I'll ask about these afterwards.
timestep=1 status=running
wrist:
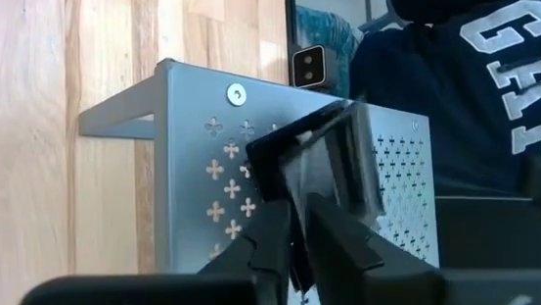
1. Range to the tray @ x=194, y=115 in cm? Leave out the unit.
12
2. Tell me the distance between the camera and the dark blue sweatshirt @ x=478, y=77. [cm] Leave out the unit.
52
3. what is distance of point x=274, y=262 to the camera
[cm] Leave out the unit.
6
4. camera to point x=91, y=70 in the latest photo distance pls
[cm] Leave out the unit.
23
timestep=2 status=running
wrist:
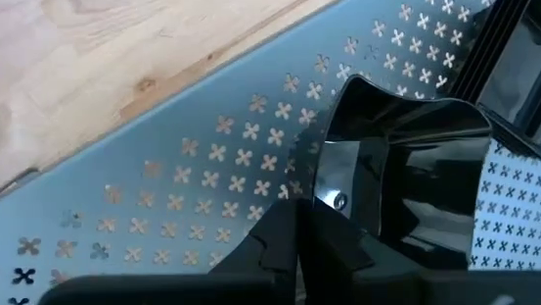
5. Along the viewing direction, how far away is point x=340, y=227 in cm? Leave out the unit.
8
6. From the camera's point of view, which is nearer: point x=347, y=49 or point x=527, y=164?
point x=347, y=49
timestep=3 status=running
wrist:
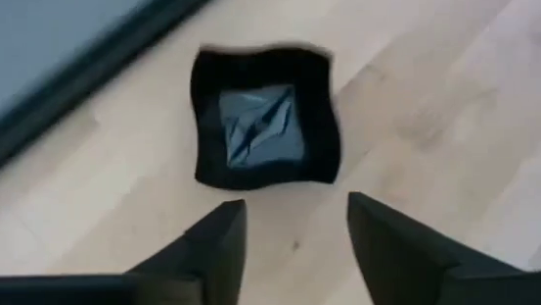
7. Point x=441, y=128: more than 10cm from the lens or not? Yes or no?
Yes.
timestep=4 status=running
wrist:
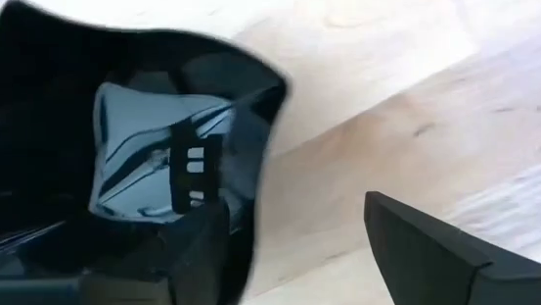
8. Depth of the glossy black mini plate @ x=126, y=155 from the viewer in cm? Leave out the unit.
12
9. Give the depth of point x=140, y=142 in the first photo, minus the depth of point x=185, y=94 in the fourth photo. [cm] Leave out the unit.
14
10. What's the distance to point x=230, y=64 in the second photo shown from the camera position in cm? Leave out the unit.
13
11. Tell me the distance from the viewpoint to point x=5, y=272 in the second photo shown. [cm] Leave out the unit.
11
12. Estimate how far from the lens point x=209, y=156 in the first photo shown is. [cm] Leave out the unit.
12
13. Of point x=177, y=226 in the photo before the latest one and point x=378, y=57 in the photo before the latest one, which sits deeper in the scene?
point x=378, y=57 in the photo before the latest one
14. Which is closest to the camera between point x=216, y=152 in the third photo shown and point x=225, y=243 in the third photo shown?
point x=225, y=243 in the third photo shown
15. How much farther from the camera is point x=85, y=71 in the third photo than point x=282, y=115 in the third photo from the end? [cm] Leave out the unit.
7
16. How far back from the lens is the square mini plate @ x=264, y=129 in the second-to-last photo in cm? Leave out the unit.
23
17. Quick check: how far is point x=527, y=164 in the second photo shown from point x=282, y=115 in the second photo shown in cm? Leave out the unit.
18
